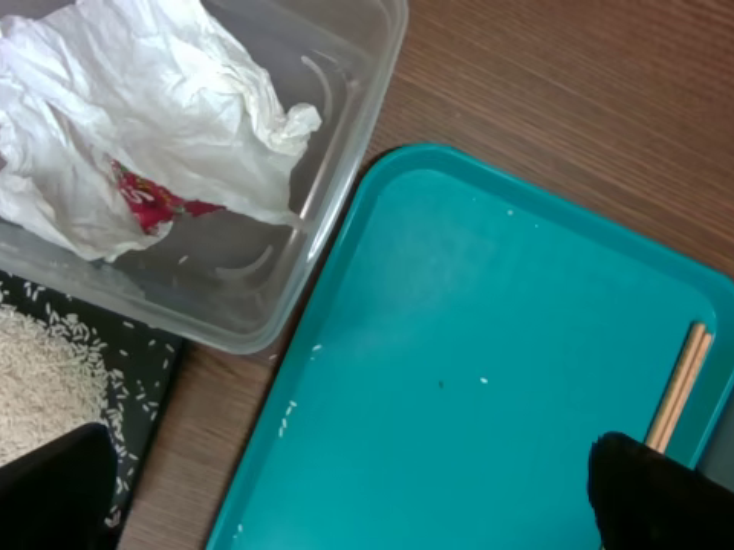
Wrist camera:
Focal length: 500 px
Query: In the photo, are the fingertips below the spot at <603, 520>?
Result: no
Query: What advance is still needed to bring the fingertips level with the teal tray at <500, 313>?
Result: 22.7 centimeters
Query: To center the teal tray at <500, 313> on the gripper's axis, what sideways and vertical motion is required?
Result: 10.0 centimeters to the right, then 10.2 centimeters down
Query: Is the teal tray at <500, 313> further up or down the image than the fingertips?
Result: up
